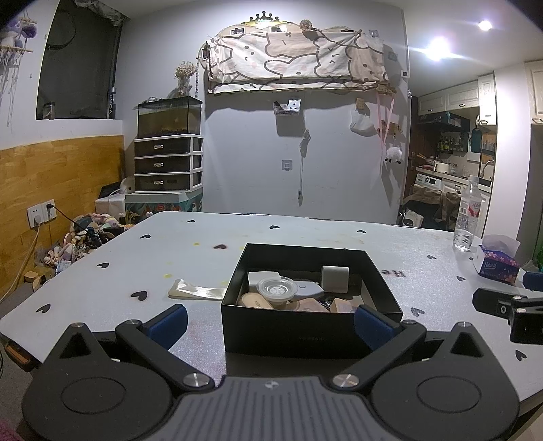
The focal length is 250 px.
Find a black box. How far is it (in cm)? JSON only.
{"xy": [253, 331], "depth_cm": 25.5}
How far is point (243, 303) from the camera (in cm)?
30.1
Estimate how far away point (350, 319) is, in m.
0.240
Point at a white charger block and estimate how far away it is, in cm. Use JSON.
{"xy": [334, 277], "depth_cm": 38.2}
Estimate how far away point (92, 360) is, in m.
0.057
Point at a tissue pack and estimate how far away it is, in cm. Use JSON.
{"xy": [485, 261], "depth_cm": 43.3}
